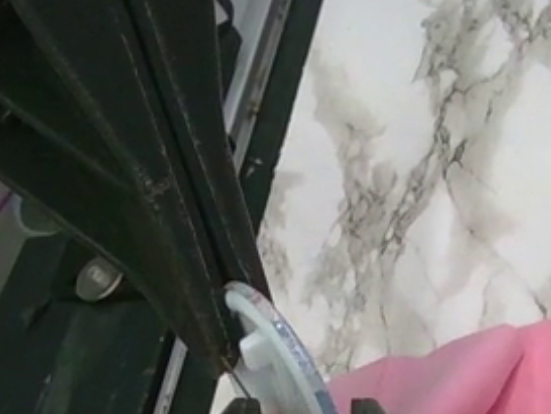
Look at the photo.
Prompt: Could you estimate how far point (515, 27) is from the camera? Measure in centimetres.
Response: Roughly 41.3 cm.

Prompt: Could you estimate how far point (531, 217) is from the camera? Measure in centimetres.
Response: Roughly 33.5 cm.

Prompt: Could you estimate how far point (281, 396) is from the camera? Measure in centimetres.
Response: Roughly 13.8 cm.

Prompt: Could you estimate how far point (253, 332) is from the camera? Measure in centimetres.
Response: Roughly 14.3 cm.

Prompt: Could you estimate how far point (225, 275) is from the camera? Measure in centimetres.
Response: Roughly 14.8 cm.

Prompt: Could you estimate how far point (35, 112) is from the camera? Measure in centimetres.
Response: Roughly 15.8 cm.

